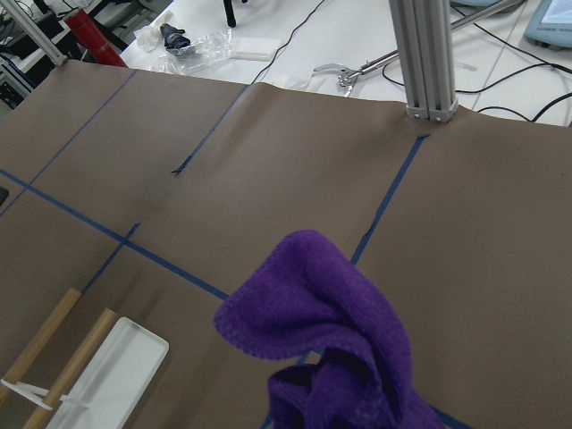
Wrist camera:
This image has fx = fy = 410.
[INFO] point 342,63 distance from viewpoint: 95 centimeters
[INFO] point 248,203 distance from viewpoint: 67 centimeters
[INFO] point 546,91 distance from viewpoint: 70 centimeters
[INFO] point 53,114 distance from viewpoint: 111 centimeters
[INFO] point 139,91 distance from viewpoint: 101 centimeters
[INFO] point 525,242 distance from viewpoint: 47 centimeters
